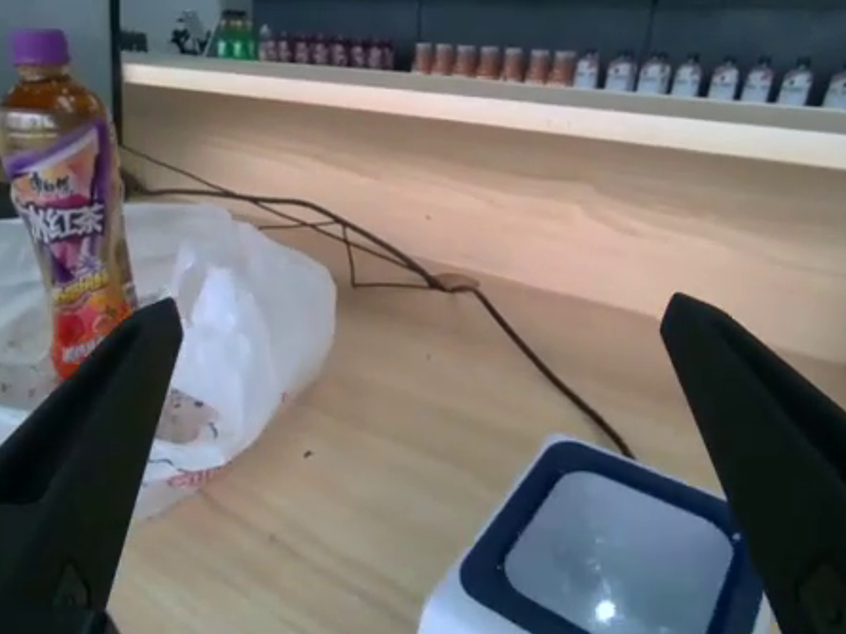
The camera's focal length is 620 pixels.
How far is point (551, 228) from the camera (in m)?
0.559
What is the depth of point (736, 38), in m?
1.699
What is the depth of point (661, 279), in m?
0.523
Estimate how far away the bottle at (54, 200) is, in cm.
34.5
